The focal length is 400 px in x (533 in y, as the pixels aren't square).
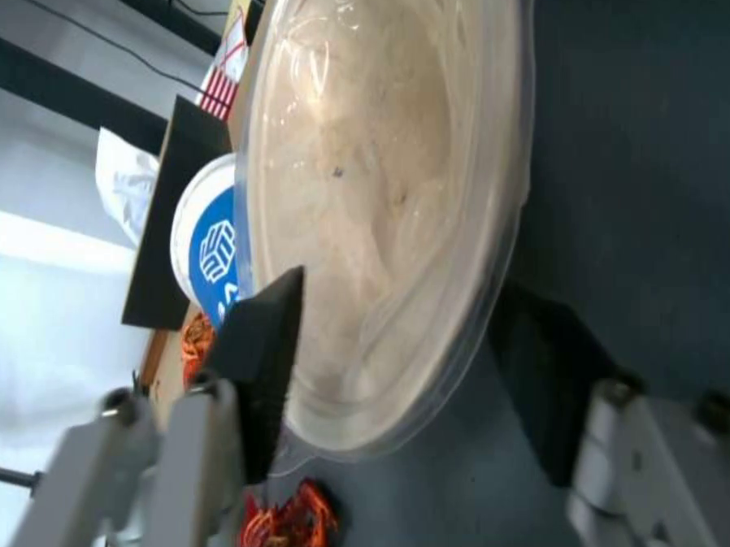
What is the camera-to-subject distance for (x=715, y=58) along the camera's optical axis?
0.115m

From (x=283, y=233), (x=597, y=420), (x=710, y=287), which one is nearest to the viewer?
(x=597, y=420)

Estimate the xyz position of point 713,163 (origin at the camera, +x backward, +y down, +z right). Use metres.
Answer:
(-0.111, -0.023, 0.097)

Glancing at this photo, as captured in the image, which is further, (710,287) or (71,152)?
(71,152)

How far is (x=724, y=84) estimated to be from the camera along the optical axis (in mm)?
112

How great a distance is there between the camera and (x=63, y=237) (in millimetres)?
576

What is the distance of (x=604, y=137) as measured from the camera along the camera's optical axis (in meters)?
0.137

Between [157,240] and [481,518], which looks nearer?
[481,518]

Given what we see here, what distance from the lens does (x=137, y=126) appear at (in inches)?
26.52

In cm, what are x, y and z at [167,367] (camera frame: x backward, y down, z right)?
(-64.6, 11.8, -32.8)

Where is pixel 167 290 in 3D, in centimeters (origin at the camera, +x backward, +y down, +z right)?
(-54.8, 1.8, -27.8)

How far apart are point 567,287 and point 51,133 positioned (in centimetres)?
82.0

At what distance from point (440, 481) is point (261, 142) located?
143mm

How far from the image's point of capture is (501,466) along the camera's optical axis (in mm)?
147

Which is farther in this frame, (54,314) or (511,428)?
(54,314)

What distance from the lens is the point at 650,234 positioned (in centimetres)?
12.0

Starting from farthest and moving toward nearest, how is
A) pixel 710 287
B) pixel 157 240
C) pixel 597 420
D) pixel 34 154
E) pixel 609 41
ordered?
1. pixel 34 154
2. pixel 157 240
3. pixel 609 41
4. pixel 710 287
5. pixel 597 420

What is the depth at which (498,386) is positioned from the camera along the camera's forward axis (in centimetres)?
15.4

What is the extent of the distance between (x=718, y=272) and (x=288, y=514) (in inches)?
8.87

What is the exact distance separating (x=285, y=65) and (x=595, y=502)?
0.177 meters

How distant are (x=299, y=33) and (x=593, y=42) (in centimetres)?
12.4

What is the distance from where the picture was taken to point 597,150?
138 mm

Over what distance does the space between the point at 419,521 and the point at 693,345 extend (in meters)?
0.116
